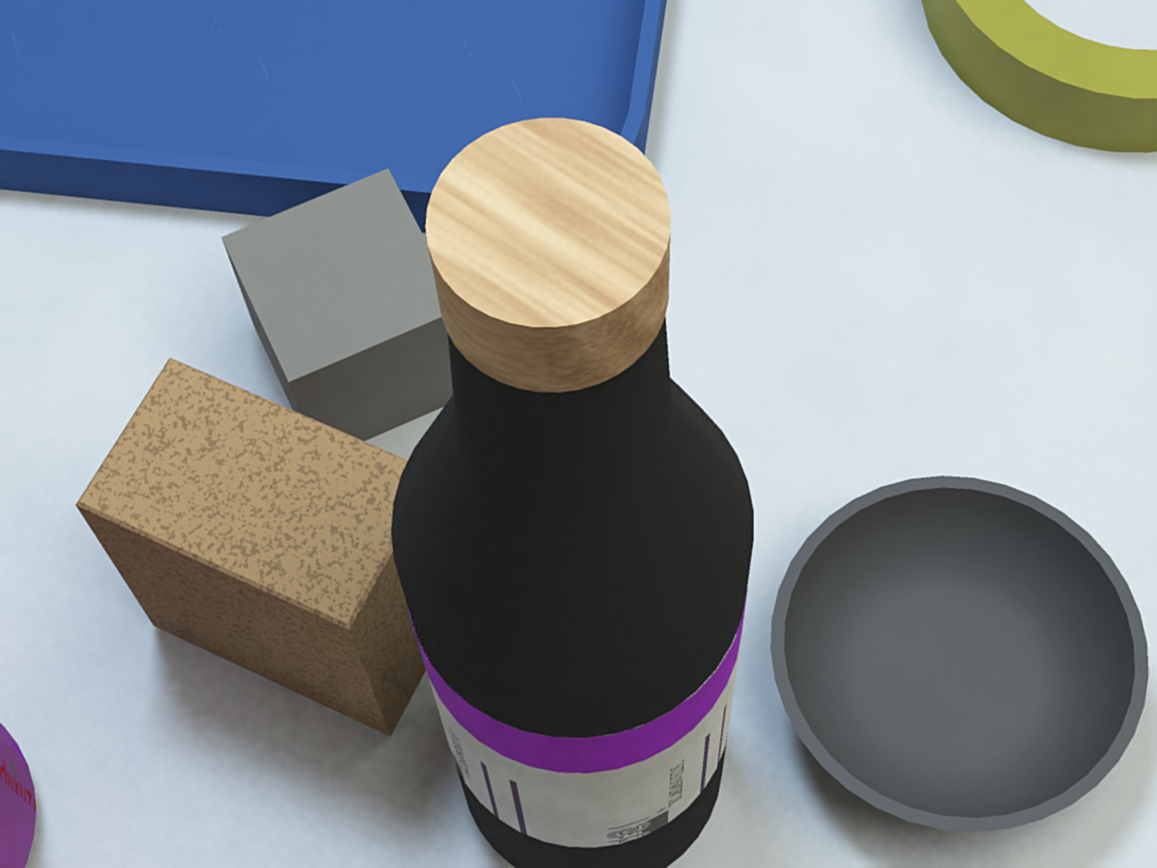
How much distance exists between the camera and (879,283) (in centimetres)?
49.8

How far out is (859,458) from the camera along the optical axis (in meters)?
0.477

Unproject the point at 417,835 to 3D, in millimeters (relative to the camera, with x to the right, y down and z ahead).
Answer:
(-36, 90, 439)

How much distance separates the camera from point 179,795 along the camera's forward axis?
44.5 cm

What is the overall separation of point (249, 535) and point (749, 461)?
0.452 ft

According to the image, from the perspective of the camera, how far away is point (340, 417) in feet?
1.532

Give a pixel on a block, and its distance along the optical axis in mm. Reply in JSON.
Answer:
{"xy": [347, 308], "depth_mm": 450}

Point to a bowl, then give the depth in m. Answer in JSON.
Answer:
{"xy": [959, 653], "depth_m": 0.450}

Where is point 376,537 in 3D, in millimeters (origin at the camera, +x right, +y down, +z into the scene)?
(-41, 21, 392)

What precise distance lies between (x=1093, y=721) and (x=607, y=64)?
0.217 m

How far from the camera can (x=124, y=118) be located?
524mm

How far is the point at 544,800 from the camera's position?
0.368 meters

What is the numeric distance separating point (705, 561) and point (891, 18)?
275 millimetres

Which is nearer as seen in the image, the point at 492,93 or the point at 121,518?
the point at 121,518

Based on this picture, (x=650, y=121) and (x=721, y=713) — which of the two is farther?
(x=650, y=121)

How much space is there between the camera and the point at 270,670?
447mm

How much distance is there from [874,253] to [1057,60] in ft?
0.221

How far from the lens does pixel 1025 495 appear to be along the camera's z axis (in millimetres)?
445
